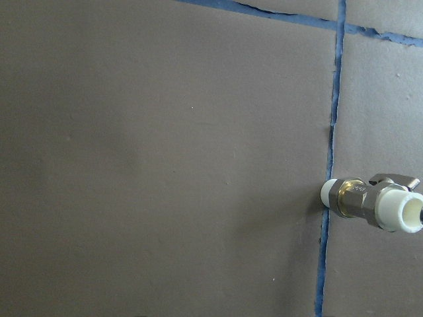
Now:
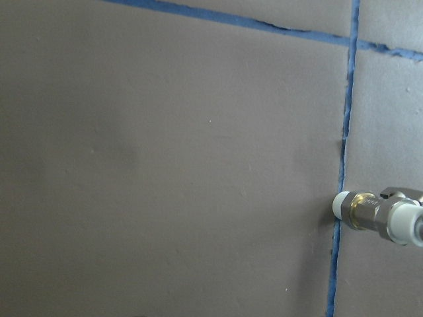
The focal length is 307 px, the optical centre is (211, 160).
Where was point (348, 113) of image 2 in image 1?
[336, 99]
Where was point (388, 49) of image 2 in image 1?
[377, 34]
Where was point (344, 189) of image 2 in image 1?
[332, 176]
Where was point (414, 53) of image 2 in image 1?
[403, 37]
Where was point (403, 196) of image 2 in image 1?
[391, 182]
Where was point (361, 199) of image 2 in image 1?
[349, 185]
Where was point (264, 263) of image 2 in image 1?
[251, 253]
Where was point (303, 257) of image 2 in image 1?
[291, 247]
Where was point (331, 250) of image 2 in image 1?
[319, 239]
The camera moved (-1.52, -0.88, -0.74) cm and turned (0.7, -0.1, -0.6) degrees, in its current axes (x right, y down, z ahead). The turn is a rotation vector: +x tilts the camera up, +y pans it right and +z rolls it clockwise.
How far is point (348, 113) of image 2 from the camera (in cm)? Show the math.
Match in image 1: (336, 99)
Lens distortion: small
Without the rotation = (336, 99) rotated by (-0.7, 0.1, 0.6) degrees = (337, 104)
Disparity in x = 337 − 348 = -11 px
Pixels from centre = 337 − 211 = 126 px
Depth = (focal length × move right − pixels from centre × move ahead) ÷ disparity = (307 × (-1.52) − 126 × (-0.74)) ÷ (-11) = (-466.64 − (-93.24)) ÷ (-11) = -373.4 ÷ (-11) = 33.9 cm
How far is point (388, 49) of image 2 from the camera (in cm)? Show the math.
Match in image 1: (377, 34)
Lens distortion: small
Without the rotation = (377, 34) rotated by (-0.7, 0.1, 0.6) degrees = (378, 40)
Disparity in x = 378 − 388 = -10 px
Pixels from centre = 378 − 211 = 167 px
Depth = (focal length × move right − pixels from centre × move ahead) ÷ disparity = (307 × (-1.52) − 167 × (-0.74)) ÷ (-10) = (-466.64 − (-123.58)) ÷ (-10) = -343.06 ÷ (-10) = 34.3 cm
